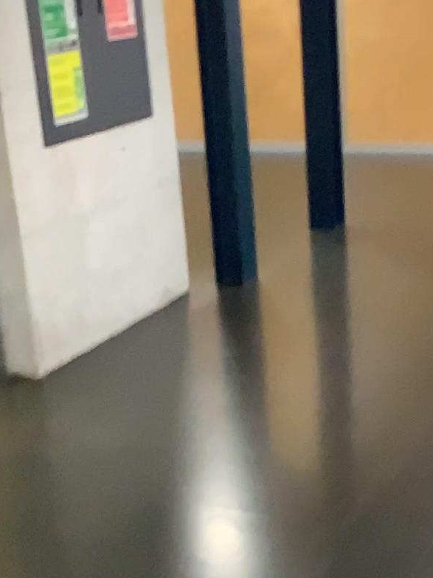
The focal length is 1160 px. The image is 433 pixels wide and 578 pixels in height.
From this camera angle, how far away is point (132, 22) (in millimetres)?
4916

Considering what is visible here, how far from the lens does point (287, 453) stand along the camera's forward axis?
3591 millimetres

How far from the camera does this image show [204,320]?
492 centimetres

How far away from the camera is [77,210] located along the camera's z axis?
4616 millimetres

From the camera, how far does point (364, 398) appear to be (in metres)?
3.97

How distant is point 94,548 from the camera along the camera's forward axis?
3097mm

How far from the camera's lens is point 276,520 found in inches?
125
